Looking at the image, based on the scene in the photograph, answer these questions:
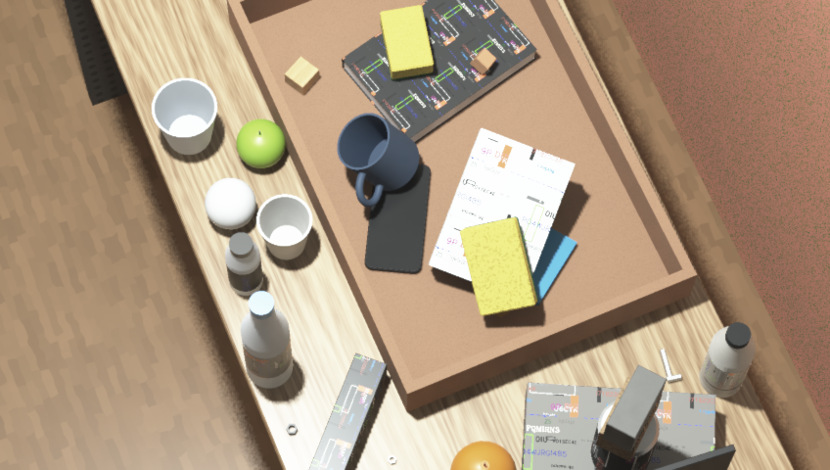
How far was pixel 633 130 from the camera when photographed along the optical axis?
4064 mm

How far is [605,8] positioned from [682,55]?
0.305 metres

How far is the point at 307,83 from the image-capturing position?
3230mm

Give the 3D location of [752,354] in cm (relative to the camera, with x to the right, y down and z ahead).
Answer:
(41.5, 14.7, 299.3)

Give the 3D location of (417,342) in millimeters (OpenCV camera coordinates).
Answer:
(3, 137, 3118)

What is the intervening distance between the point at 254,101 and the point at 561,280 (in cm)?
47.7

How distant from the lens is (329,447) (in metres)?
3.023

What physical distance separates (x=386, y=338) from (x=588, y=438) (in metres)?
0.281

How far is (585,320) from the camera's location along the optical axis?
3056 millimetres

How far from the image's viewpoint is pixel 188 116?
323.1 cm

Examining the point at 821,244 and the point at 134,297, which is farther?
the point at 134,297

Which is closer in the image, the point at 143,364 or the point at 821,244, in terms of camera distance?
the point at 821,244

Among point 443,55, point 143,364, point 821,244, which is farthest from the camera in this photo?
point 143,364

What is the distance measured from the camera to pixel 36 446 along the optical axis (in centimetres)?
384.5

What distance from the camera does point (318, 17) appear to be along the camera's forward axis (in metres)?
3.290

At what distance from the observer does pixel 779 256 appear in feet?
12.386

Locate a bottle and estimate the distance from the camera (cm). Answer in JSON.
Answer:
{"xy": [244, 264], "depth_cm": 305.1}

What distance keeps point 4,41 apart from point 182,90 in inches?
40.01

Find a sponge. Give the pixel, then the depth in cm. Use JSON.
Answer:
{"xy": [406, 43], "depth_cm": 320.0}
